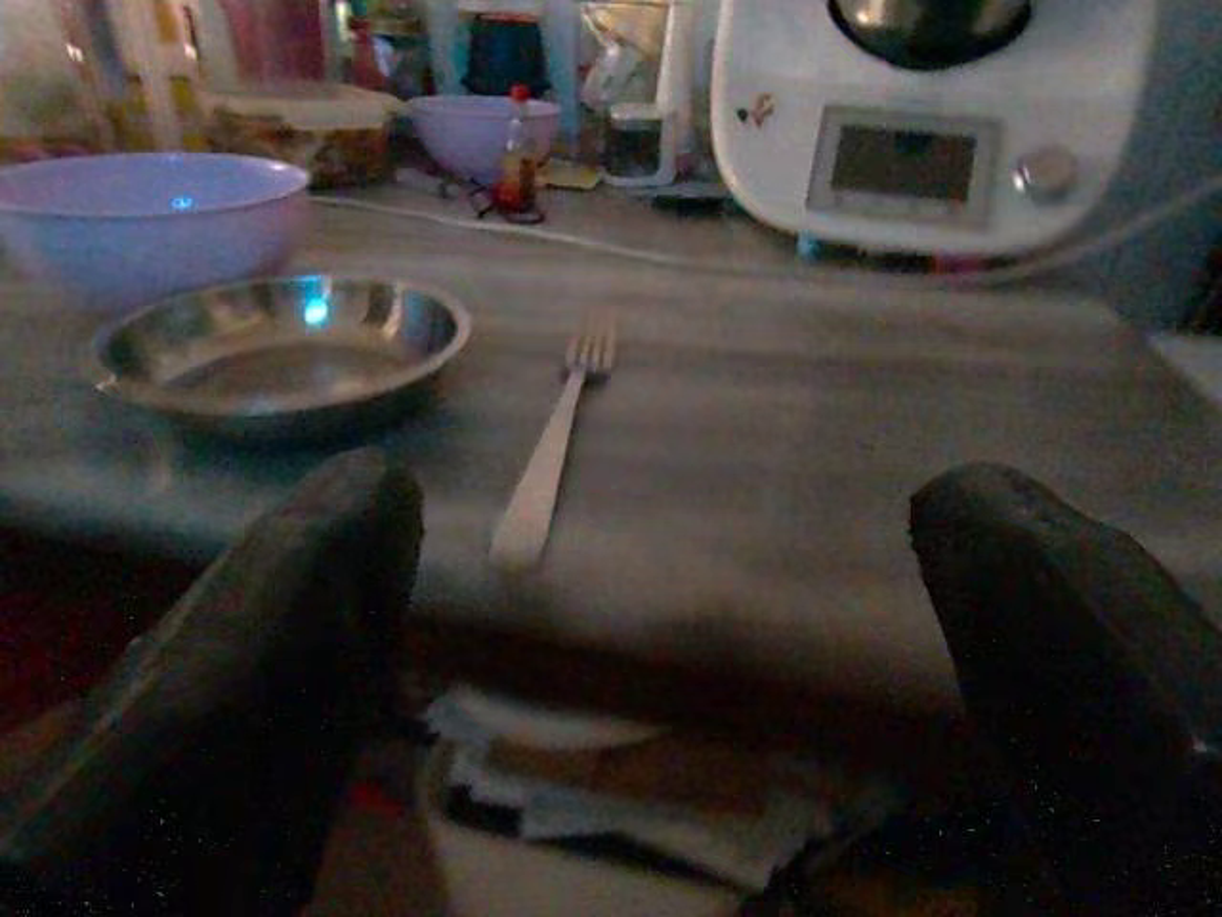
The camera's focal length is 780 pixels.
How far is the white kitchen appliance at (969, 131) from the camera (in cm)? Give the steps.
True span ≈ 26.5 cm
Edges: (713, 131), (1133, 131)
Span in the image = 1133 - 713 = 420 px
Depth = focal length · true span / span in the image = 780 · 26.5 / 420 = 49.2 cm
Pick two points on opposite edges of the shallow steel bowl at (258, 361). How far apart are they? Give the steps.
True span ≈ 12.5 cm
Edges: (106, 369), (459, 352)
Span in the image = √((459 - 106)² + (369 - 352)²) = 353 px
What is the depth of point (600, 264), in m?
0.487
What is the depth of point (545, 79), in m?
0.730
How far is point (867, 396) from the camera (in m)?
0.345
